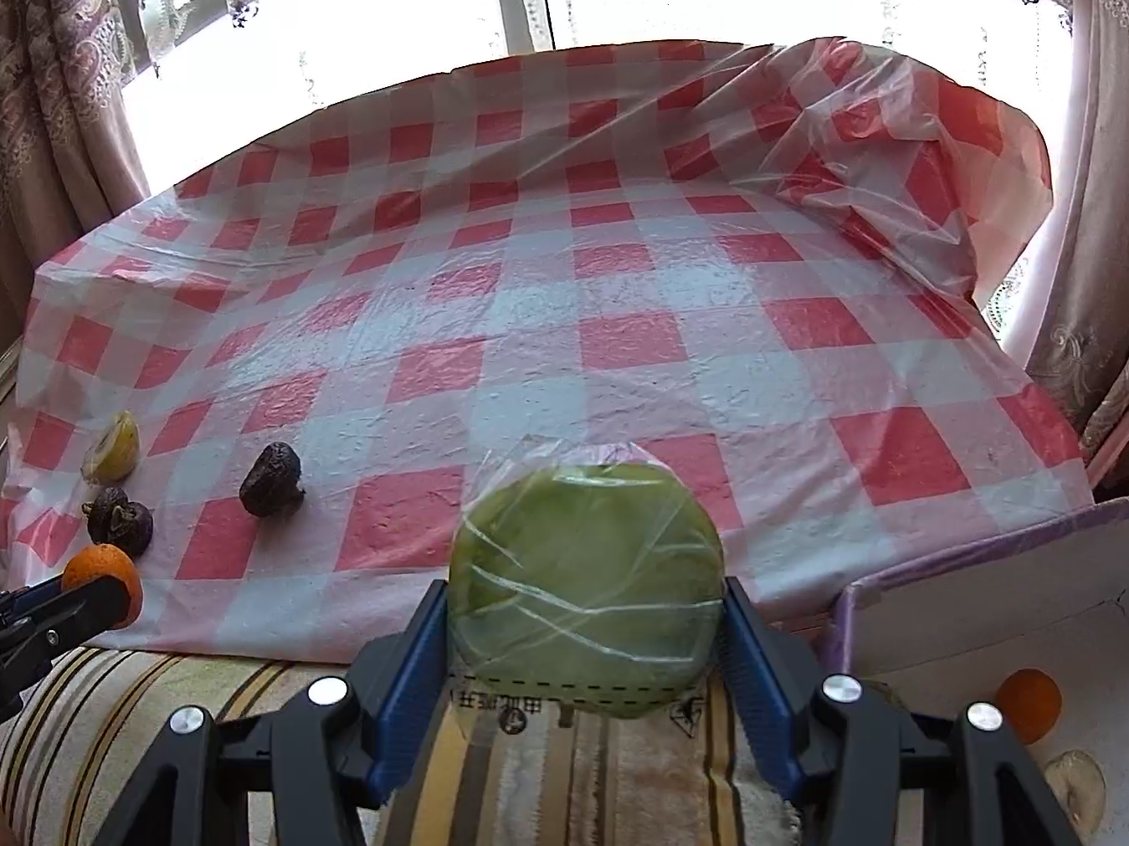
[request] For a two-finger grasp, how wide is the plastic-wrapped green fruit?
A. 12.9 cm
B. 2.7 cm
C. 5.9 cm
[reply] C
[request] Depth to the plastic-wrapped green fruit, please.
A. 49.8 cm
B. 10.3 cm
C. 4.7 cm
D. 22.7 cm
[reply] B
